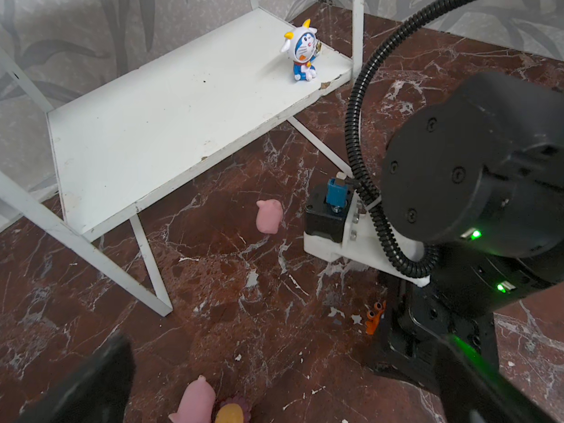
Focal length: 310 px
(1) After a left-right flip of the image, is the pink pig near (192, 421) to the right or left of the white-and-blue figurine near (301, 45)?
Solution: Right.
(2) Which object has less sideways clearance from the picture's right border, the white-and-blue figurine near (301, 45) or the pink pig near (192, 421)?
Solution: The white-and-blue figurine.
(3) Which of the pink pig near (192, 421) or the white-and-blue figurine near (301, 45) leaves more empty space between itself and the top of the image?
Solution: The pink pig.
